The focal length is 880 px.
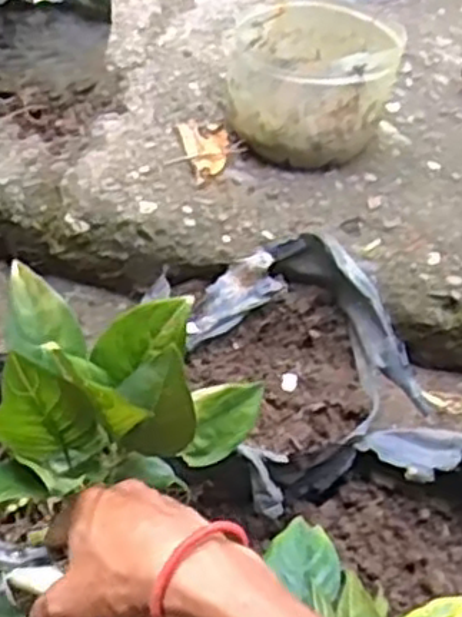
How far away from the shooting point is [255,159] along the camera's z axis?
1086 mm

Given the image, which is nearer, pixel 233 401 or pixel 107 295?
pixel 233 401

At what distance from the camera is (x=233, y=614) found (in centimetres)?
35.1

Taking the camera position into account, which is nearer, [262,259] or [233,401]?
[233,401]

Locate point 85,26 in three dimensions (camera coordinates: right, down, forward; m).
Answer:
(-0.178, -0.343, 1.063)

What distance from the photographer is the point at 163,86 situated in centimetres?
116.7

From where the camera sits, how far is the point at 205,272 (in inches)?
35.48

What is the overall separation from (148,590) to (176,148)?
0.762 m

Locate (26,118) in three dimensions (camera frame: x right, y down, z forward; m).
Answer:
(-0.247, -0.230, 1.055)

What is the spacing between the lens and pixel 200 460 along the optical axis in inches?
21.52

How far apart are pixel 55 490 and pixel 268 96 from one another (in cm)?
69.9

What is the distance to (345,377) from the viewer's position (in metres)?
0.902

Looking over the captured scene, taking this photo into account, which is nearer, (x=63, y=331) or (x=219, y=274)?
(x=63, y=331)

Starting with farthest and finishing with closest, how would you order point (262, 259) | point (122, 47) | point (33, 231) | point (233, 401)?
point (122, 47) > point (33, 231) > point (262, 259) > point (233, 401)

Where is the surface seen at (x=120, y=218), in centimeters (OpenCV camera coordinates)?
(-12.4, -10.1, 98.3)

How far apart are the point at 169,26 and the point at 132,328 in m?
0.898

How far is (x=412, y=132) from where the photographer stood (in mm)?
1191

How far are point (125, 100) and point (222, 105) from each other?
0.126 metres

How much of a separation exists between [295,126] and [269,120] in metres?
0.032

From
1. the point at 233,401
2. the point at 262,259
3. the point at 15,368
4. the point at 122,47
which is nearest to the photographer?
the point at 15,368

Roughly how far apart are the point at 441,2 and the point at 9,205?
826 mm

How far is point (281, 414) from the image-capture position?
0.858 m

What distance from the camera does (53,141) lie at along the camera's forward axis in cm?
104.7
